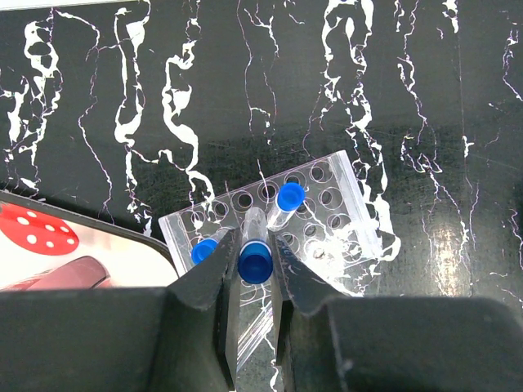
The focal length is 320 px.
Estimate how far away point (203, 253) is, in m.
0.159
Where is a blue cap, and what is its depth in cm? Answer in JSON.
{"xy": [291, 196], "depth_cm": 16.2}
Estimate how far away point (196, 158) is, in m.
0.245
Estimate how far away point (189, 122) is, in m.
0.245
